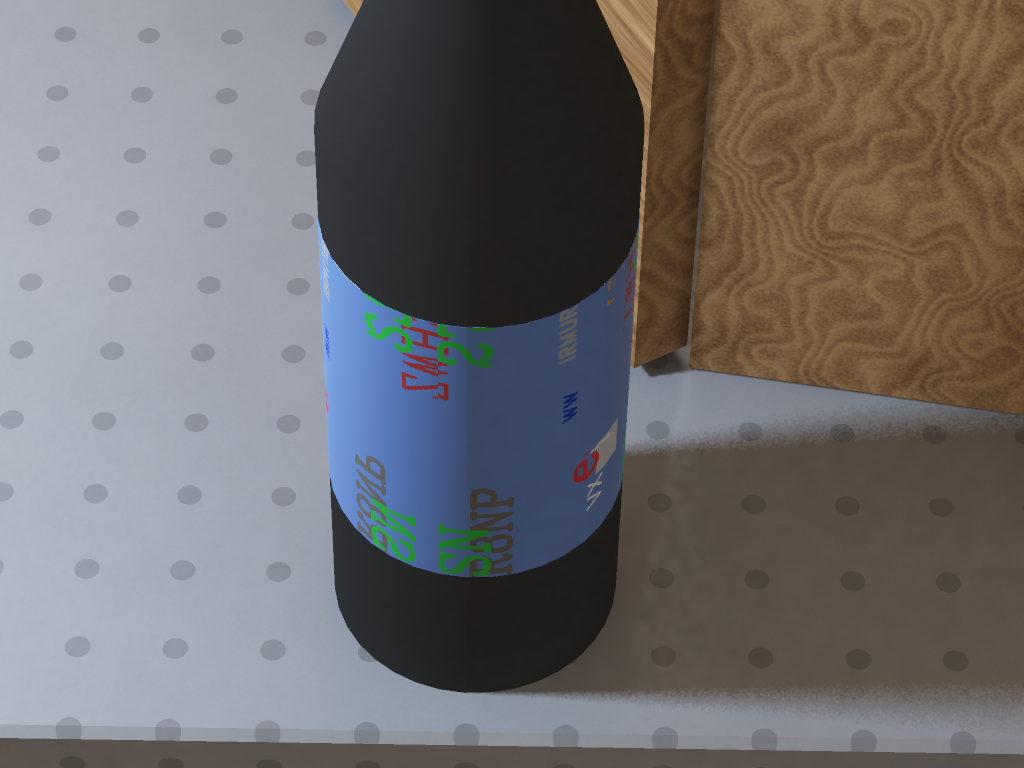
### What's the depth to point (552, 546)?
About 653 mm from the camera.

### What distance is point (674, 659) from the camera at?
691 mm from the camera.

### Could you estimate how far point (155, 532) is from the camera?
Maybe 711 mm.

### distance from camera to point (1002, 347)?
Roughly 719 mm.

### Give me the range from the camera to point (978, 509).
Somewhere near 718 mm.

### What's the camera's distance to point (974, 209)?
I'd say 688 mm.

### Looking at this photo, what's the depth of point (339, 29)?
The depth is 812 mm.

